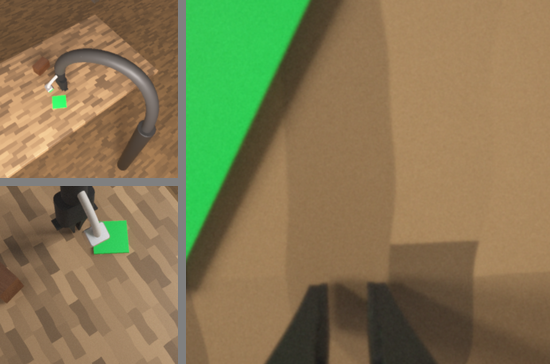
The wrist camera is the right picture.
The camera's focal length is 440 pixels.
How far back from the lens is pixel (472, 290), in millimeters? Roughly 105 mm
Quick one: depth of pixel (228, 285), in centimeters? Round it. Roughly 10 cm
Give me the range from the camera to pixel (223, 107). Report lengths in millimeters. Roughly 78 mm
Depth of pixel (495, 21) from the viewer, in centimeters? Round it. Roughly 8 cm
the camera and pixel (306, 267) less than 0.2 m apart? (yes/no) Yes
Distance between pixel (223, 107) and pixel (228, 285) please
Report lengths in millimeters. Roughly 42 mm
